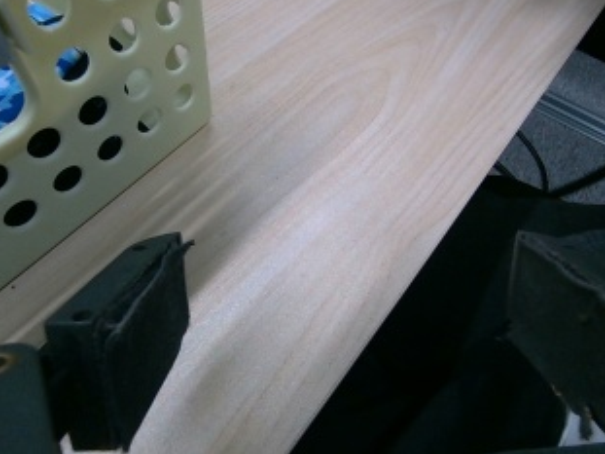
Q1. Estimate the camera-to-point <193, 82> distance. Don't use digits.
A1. One hundred forty-one millimetres.

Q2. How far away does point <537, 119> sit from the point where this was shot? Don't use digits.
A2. One thousand two hundred forty-two millimetres.

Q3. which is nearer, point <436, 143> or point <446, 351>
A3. Point <436, 143>.

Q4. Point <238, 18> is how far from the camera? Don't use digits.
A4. Two hundred two millimetres.

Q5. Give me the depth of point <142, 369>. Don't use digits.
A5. Seventy-four millimetres.

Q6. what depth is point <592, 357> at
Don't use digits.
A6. Sixty-seven millimetres.

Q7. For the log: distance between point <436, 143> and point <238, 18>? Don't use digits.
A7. One hundred thirteen millimetres.

